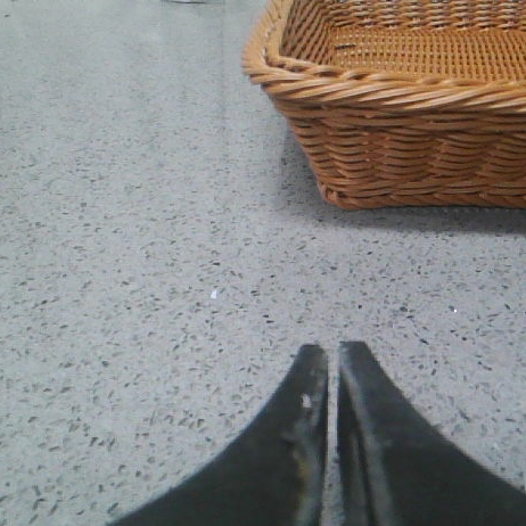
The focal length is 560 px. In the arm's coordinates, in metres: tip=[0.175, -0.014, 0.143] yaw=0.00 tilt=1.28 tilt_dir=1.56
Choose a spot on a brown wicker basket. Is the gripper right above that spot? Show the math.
Brown wicker basket: pixel (499, 103)
Spot straight below the gripper: (318, 510)
Gap right in the image ≈ 0.056 m
Gap up in the image ≈ 0.112 m
Image right, in the arm's axes = (cos(yaw), sin(yaw)) = (cos(0.00), sin(0.00)) = (1.000, 0.000)
Image up, in the arm's axes = (-sin(yaw), cos(yaw)) = (0.000, 1.000)
Move = gap right × image right + gap up × image up = 0.056 × (1.000, 0.000) + 0.112 × (0.000, 1.000) = (0.056, 0.112) m
Goal = tip + move = (0.175, -0.014) + (0.056, 0.112) = (0.231, 0.098) m
Distance to move = √(0.056² + 0.112²) = 0.125 m
Lined up (within 0.02 m)? 0.125 ≥ 0.02, so no
